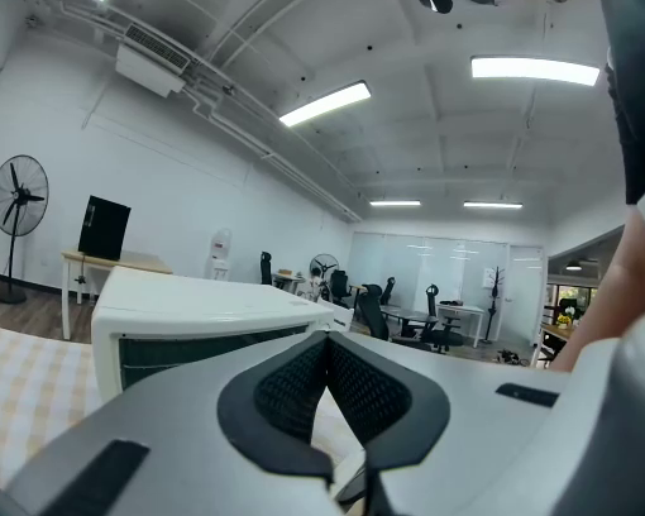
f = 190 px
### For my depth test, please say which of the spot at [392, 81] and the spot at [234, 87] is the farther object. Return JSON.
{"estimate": "spot at [392, 81]"}

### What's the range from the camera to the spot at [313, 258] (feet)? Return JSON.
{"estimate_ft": 15.5}

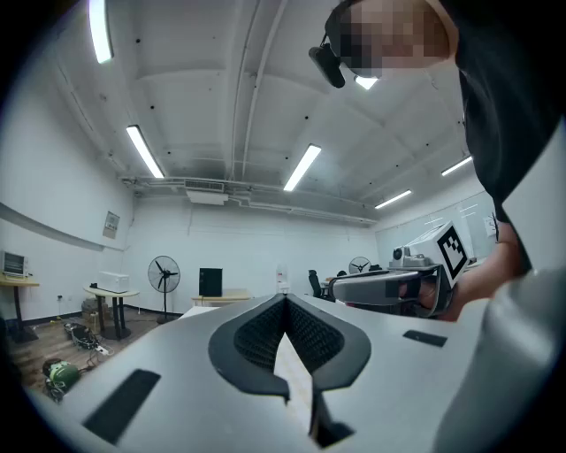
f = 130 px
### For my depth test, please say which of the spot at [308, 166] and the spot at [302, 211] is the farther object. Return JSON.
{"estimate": "spot at [302, 211]"}

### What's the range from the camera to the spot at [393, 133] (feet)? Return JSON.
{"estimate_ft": 6.6}

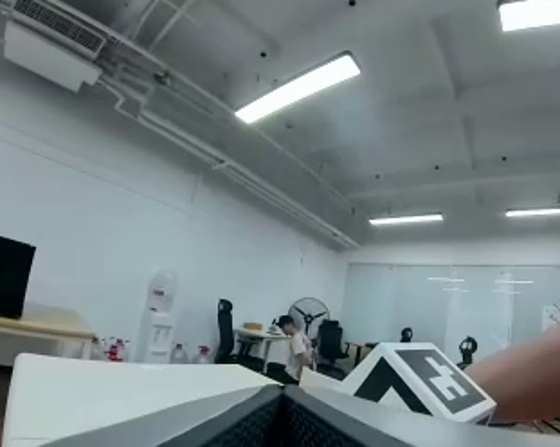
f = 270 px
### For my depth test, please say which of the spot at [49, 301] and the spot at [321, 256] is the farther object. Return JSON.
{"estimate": "spot at [321, 256]"}

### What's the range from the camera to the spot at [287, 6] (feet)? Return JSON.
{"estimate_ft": 7.0}

